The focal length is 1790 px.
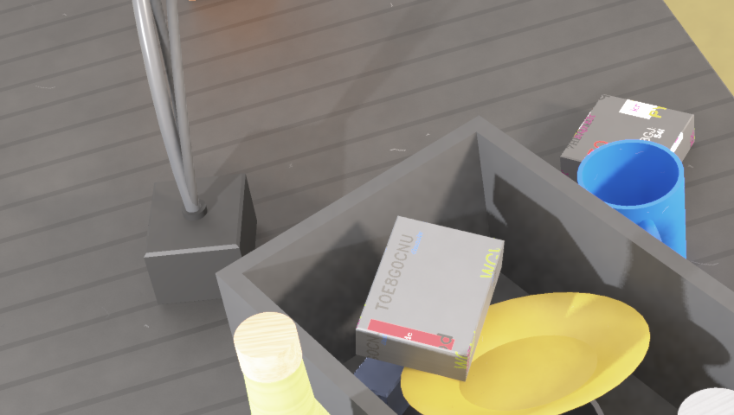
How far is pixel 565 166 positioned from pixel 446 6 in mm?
240

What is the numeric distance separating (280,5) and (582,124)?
0.317 m

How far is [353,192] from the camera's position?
3.558 feet

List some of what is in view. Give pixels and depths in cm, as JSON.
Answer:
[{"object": "box", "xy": [429, 298], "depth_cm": 102.3}]

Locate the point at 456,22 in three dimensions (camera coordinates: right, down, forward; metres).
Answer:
(0.070, -0.144, 1.401)

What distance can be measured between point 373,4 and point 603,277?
440 mm

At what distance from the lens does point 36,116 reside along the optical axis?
4.547 ft

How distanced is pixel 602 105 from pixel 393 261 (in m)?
0.286

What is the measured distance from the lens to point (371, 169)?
4.213 ft

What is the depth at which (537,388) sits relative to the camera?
3.254ft

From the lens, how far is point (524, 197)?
1102mm

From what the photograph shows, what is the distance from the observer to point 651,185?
3.824ft

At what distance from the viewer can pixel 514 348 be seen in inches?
40.90

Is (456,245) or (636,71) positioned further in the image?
(636,71)

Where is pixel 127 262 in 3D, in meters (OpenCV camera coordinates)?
(-0.166, 0.038, 1.246)

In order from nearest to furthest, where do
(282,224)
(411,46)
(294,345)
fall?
(294,345), (282,224), (411,46)

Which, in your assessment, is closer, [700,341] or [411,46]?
[700,341]

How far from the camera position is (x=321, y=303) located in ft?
3.612
